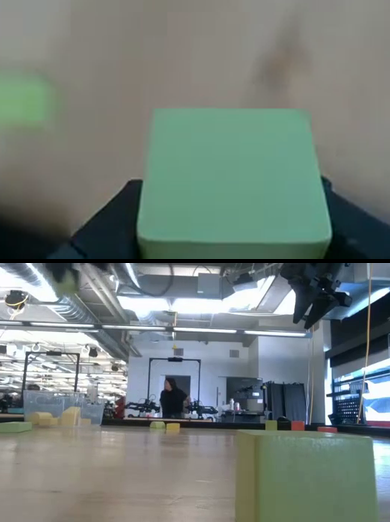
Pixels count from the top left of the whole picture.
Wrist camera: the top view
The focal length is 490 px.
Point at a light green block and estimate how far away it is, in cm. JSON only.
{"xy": [230, 213], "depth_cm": 7.8}
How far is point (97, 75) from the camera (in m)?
0.33
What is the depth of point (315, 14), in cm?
35.1
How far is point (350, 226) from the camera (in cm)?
7.9
